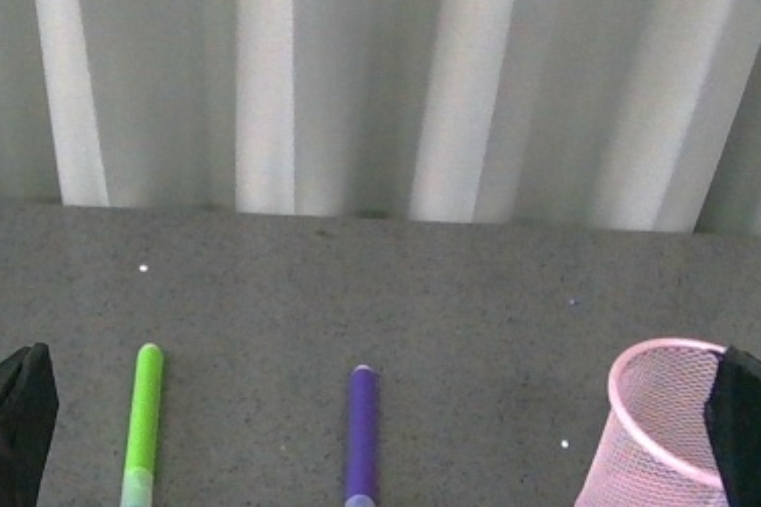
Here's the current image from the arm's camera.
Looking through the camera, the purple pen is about 43.1 centimetres away.
